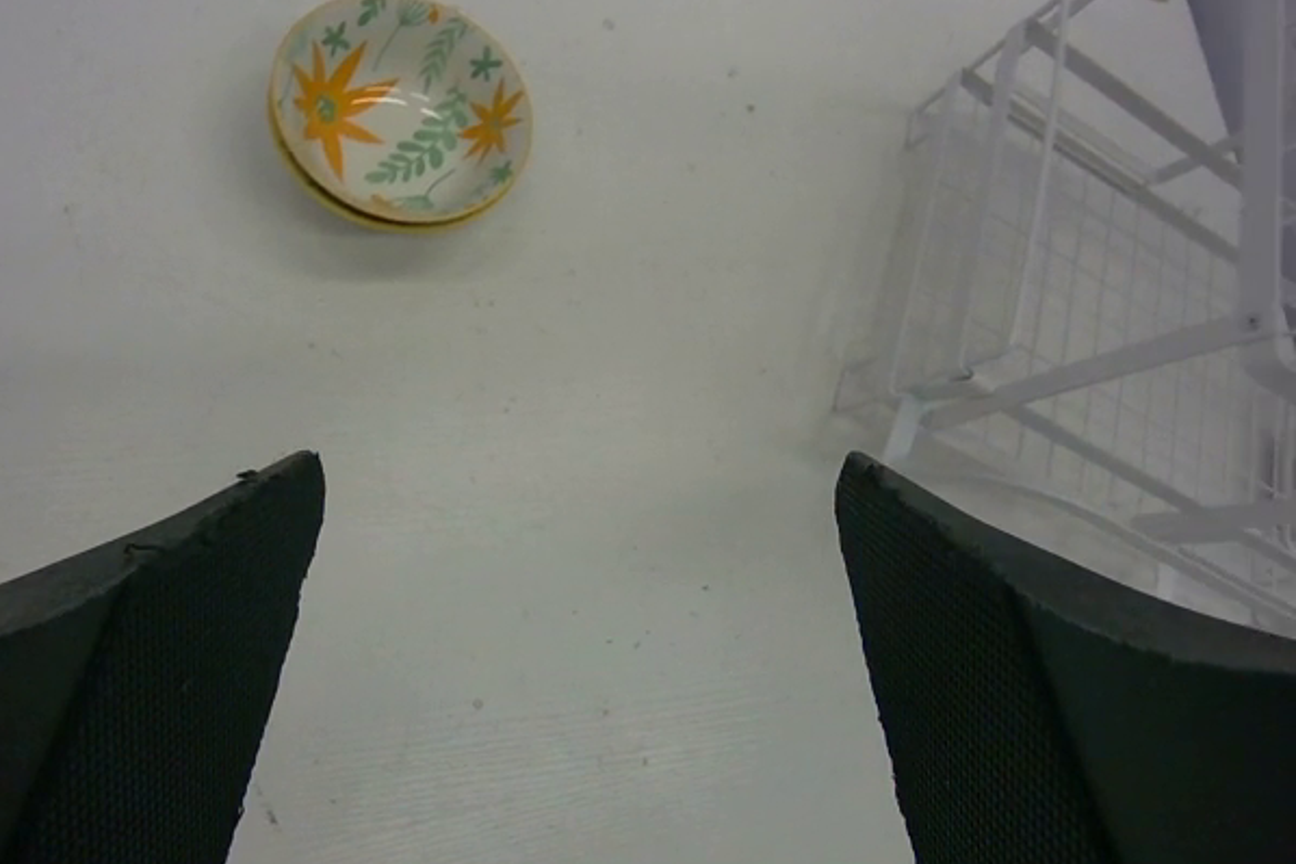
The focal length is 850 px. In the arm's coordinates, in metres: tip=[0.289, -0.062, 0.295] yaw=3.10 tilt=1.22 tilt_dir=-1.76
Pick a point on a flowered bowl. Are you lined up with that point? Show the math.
Flowered bowl: at (397, 100)
Where the gripper would land if it went straight down: (364, 610)
Error right in the image ~ -0.012 m (as if seen from straight overhead; perspective puts the point's pixel right of the landing spot)
Error up in the image ~ 0.255 m
Image right, in the arm's axes = (cos(yaw), sin(yaw)) = (cos(3.10), sin(3.10)) = (-0.999, 0.042)
Image up, in the arm's axes = (-sin(yaw), cos(yaw)) = (-0.042, -0.999)
Move = error right * image right + error up * image up = -0.012 * (-0.999, 0.042) + 0.255 * (-0.042, -0.999) = (0.001, -0.255) m
Target = tip + move = (0.289, -0.062) + (0.001, -0.255) = (0.290, -0.317) m
Distance to move = sqrt(0.001**2 + (-0.255)**2) = 0.255 m
Lined up (within 0.02 m)? 0.255 >= 0.02, so no
